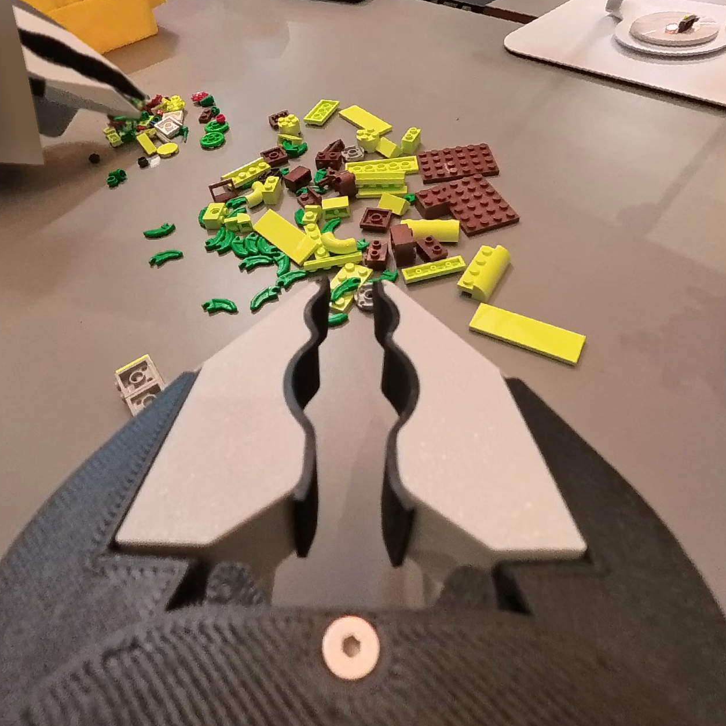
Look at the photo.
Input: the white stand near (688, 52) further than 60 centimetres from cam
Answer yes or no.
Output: No
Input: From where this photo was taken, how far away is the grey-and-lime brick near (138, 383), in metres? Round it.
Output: Somewhere near 0.21 metres.
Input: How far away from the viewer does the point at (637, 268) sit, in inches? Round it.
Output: Around 9 inches.
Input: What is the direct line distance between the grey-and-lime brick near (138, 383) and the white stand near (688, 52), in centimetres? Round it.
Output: 44 centimetres
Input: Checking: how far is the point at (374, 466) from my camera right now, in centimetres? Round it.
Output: Approximately 19 centimetres.
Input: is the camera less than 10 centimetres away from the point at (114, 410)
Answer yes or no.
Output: No
